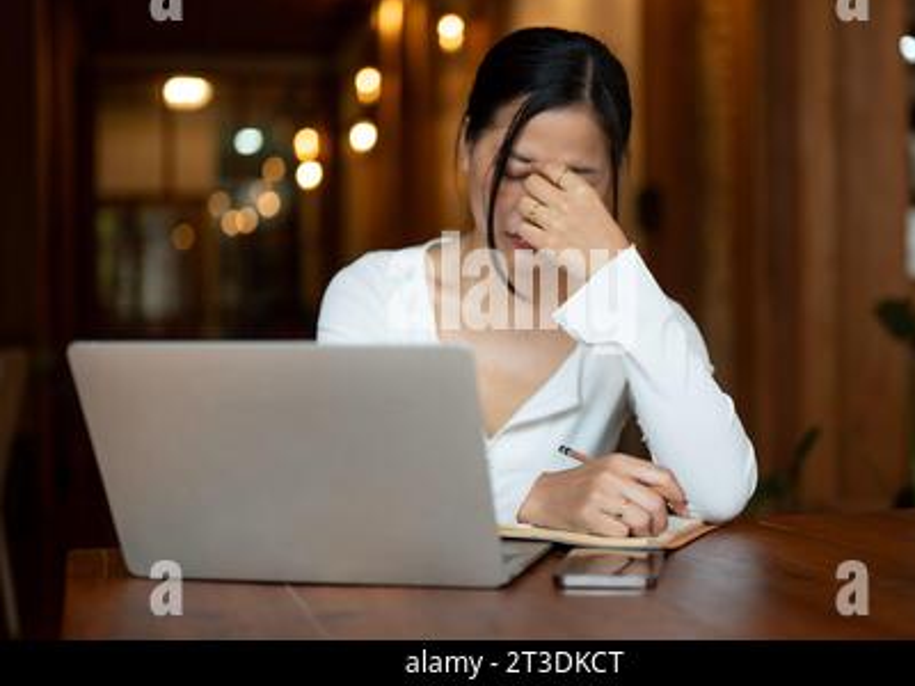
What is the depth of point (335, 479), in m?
1.239
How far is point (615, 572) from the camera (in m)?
1.345
